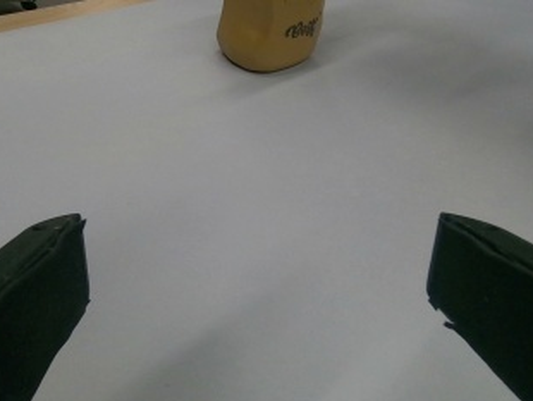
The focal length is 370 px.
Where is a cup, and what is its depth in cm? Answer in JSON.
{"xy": [270, 33], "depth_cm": 27.4}
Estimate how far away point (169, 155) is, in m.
0.22
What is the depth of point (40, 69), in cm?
28.5
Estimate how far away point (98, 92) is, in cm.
26.7
